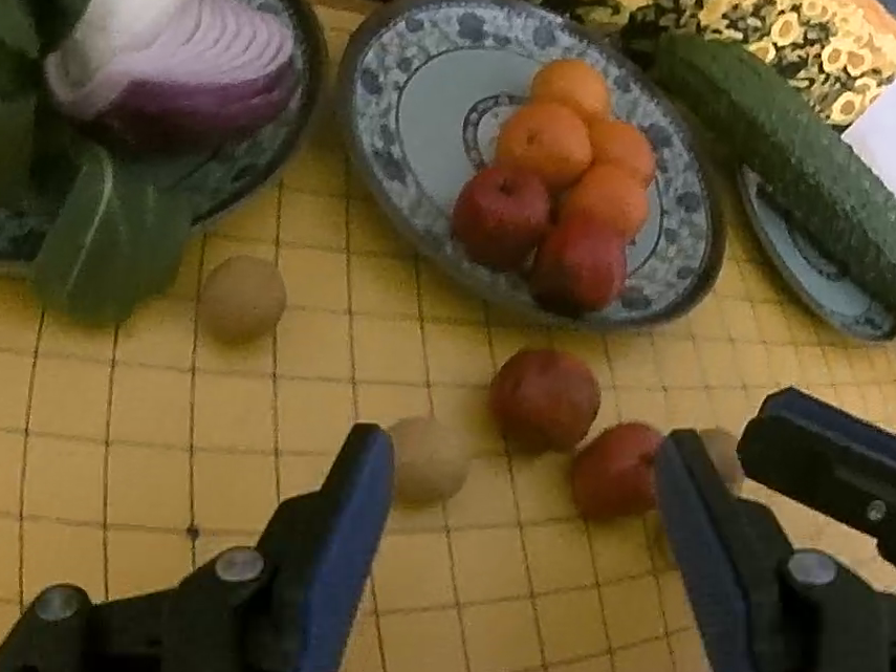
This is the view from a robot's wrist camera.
In camera terms, the target is the red apple seen at <504, 211>: what left/right, up/down and forward/back move should the fruit plate seen at <434, 69> make to get there? I need it in mm. Positive means right and up and forward.
=> 31, -67, -59
is the red apple seen at <504, 211> less than 70 millimetres across
(Y/N)
=> Y
